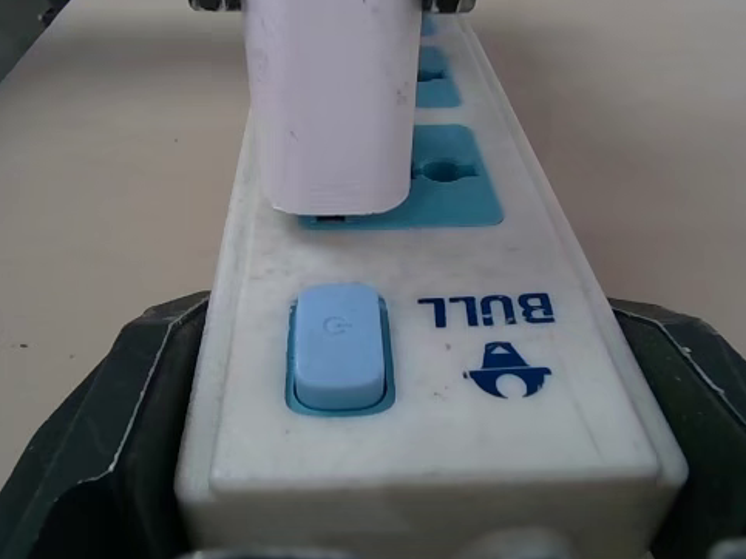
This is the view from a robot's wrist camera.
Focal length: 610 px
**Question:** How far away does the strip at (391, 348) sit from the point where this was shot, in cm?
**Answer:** 7.3 centimetres or so.

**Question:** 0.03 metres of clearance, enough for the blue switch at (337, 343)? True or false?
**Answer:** True

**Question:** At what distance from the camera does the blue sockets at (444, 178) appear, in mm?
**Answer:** Looks like 106 millimetres.

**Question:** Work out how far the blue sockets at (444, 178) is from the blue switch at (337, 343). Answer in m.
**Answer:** That's roughly 0.046 metres.

